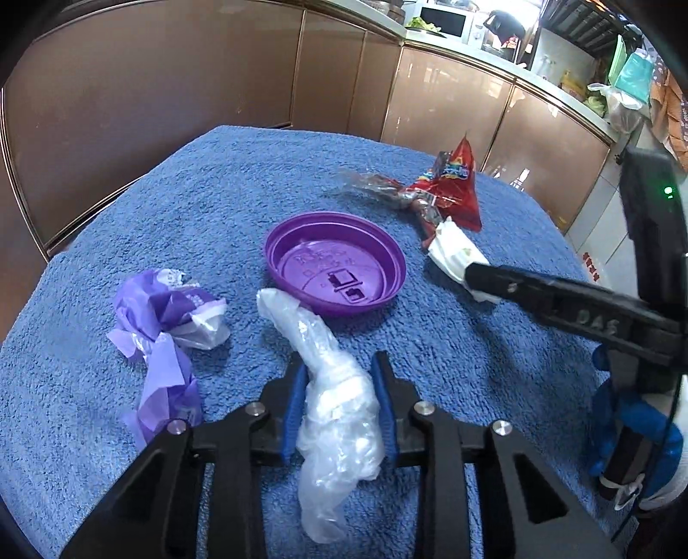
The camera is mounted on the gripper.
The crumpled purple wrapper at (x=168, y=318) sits 94 mm from the camera.
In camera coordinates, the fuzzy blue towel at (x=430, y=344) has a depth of 141 mm.
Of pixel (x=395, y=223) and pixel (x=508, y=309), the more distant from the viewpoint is pixel (x=395, y=223).
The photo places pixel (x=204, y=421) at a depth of 97 mm.
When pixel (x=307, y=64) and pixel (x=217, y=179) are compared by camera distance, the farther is pixel (x=307, y=64).
